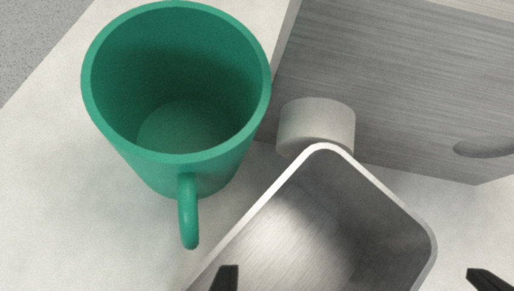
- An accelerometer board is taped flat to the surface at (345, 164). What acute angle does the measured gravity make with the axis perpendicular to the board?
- around 90°
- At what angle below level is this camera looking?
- around 68°
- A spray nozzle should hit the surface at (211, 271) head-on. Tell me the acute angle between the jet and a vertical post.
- around 0°
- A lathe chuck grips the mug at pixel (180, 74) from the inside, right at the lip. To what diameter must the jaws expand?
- around 88 mm
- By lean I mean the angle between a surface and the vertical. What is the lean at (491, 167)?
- around 0°
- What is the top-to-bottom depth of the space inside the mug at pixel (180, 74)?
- around 105 mm
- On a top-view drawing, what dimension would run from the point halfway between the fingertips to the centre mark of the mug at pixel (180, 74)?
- around 117 mm
